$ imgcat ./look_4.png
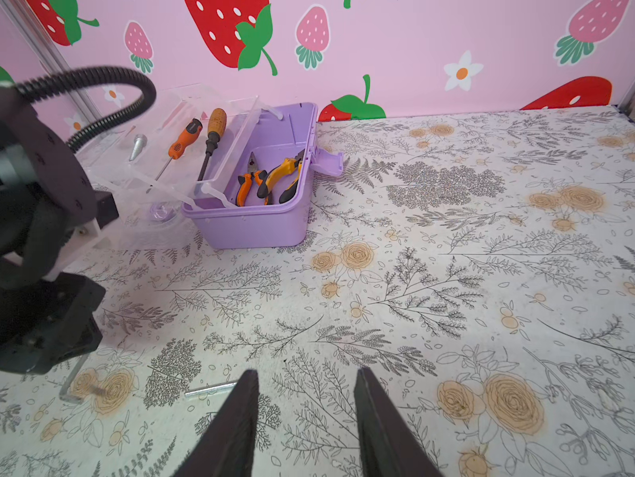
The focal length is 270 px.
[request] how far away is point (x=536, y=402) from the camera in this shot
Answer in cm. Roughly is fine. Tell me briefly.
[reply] Close to 21cm.
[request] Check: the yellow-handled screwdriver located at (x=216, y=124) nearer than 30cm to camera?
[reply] no
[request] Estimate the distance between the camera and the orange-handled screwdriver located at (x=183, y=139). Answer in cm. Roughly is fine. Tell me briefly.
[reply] About 41cm.
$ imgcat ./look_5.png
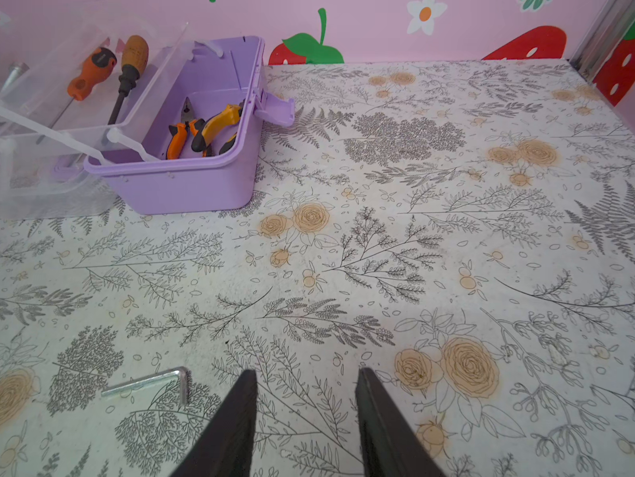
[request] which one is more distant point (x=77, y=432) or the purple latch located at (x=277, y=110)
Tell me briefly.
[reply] The purple latch located at (x=277, y=110).
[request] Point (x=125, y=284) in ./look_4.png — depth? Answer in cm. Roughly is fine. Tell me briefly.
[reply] About 35cm from the camera.
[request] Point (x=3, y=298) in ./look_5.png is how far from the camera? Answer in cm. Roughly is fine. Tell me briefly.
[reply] I'd say 25cm.
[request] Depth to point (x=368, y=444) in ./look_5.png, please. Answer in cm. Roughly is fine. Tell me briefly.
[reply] Its depth is about 9cm.
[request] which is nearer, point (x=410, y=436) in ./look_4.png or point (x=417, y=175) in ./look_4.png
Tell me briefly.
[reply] point (x=410, y=436) in ./look_4.png
